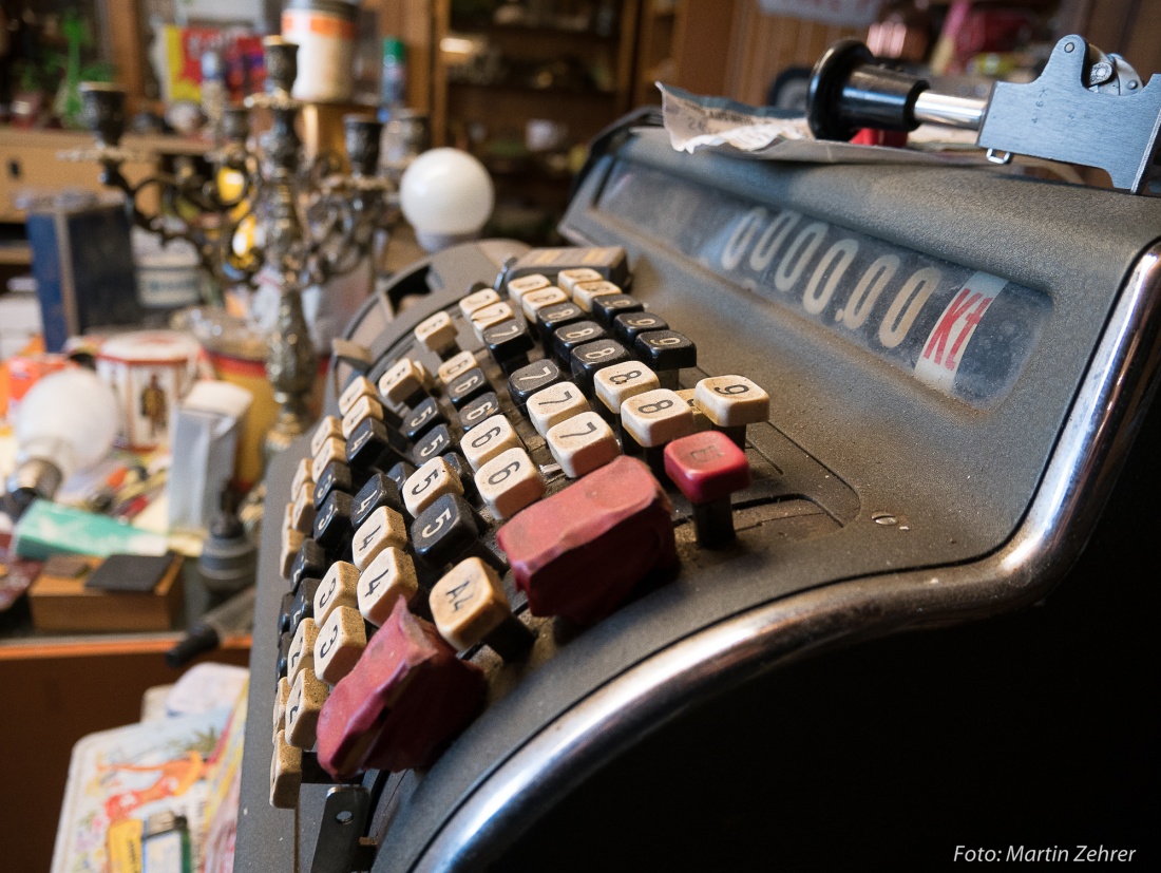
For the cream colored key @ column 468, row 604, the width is 1.6 cm.
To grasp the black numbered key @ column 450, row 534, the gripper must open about 1.5 cm.
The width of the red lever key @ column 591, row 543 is 2.3 cm.
